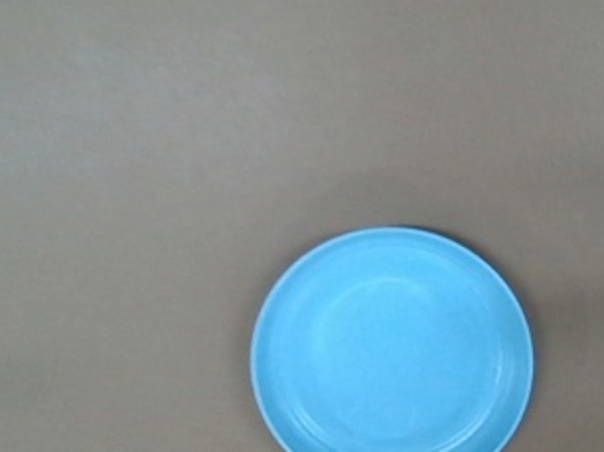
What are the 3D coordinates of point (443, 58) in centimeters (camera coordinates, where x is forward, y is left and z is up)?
(52.7, -9.8, 11.5)

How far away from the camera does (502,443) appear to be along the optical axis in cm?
52.5

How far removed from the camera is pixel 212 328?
0.575 m

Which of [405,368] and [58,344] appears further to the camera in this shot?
[58,344]

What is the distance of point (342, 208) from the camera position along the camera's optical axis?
0.550m

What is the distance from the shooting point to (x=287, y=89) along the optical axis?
54.6 cm

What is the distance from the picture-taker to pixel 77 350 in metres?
0.592

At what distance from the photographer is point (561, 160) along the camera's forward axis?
524 mm

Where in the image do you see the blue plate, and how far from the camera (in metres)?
[391,364], 0.553 metres

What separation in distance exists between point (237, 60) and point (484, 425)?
0.313 meters

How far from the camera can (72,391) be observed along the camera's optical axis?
1.959 feet

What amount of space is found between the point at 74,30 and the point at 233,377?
269mm

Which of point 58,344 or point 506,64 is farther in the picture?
point 58,344

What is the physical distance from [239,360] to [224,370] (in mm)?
15

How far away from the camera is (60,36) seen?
56.4cm

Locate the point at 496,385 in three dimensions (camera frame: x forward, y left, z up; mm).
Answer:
(539, -142, -116)

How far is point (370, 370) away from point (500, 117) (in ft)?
0.669

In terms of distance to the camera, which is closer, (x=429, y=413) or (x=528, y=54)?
(x=528, y=54)
